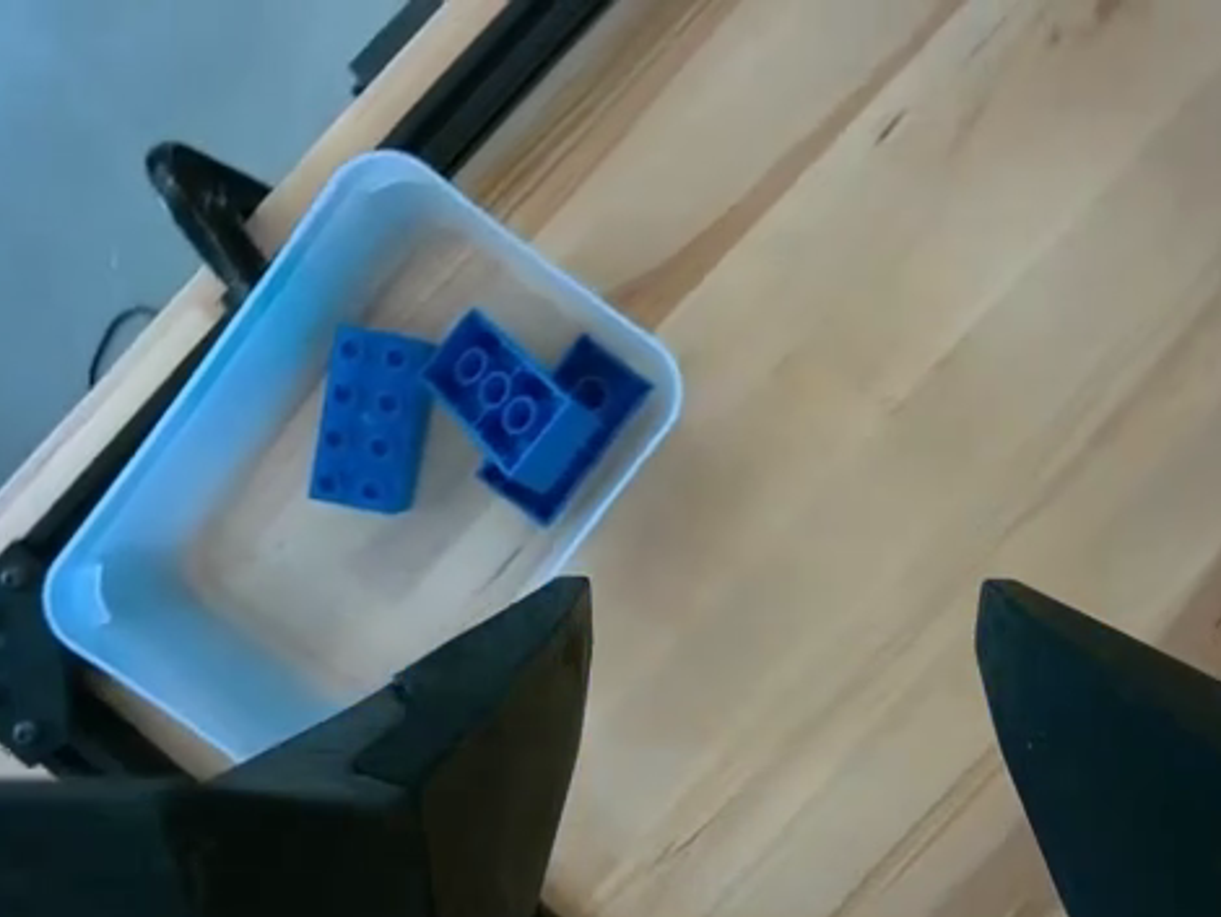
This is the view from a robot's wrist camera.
Give me the width of the blue block located at <372, 424>, please. Report lengths in cm. Digits only.
3.5

The length of the blue block located at <372, 424> is what in cm? Digits only.
6.3

What's the distance to the blue block located at <372, 424> from the camera position in cm? Digits only.
30.3

